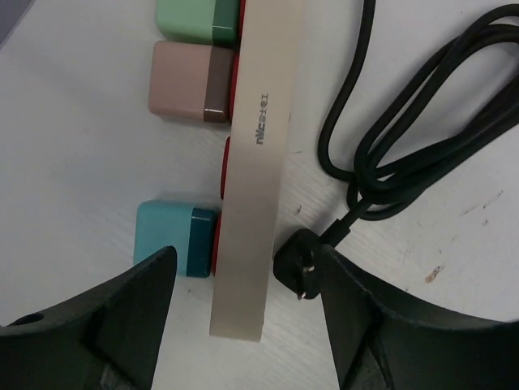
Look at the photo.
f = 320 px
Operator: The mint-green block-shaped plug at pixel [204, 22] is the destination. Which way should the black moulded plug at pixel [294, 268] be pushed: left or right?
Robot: Left.
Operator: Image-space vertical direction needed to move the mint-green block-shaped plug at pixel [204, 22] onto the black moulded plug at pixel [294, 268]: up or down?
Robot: Down.
